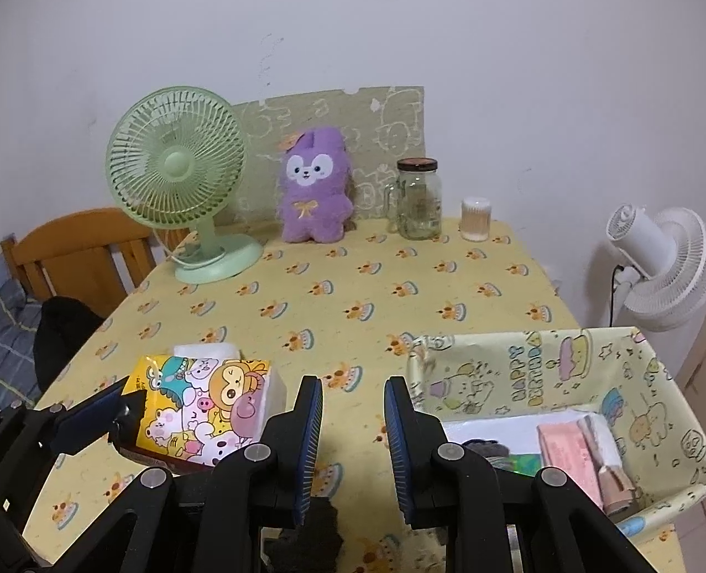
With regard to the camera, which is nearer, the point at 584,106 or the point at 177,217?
the point at 177,217

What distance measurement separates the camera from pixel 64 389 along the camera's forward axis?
1.052 feet

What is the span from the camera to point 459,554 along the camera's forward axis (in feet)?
0.14

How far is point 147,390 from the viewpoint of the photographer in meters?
0.12

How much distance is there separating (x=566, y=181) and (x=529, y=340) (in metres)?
0.60

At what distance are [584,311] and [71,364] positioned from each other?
112.8 centimetres

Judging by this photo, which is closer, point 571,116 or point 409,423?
point 409,423

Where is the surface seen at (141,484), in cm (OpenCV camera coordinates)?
(-5.1, 4.6, 5.9)

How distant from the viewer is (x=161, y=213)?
43.4 cm

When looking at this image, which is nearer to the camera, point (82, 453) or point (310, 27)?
point (82, 453)

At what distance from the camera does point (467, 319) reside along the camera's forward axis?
39.5cm

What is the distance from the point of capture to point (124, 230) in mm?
735

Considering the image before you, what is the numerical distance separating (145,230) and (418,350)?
0.79 metres

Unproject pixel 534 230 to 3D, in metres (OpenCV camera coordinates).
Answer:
(0.409, -0.131, 0.687)

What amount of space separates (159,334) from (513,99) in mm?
749

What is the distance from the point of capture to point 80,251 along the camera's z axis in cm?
77.5

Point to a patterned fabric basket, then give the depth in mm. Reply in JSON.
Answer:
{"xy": [565, 371], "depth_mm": 221}

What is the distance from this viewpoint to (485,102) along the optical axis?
566 mm
